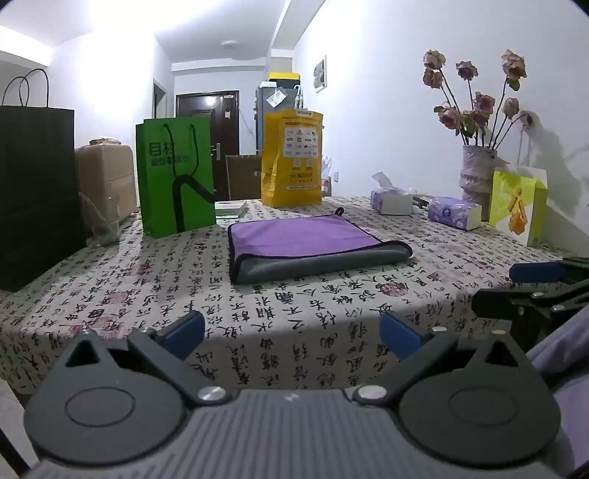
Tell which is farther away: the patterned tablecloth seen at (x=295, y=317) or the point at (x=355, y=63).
the point at (x=355, y=63)
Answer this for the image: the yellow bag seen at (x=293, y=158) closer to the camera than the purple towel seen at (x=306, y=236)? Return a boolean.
false
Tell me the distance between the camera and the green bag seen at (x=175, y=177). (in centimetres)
56.9 cm
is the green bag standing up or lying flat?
standing upright
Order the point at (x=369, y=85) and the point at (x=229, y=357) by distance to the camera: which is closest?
the point at (x=229, y=357)
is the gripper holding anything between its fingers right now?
no, it's empty
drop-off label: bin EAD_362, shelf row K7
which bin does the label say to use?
EAD_362
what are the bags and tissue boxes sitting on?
a table with a floral-patterned cloth
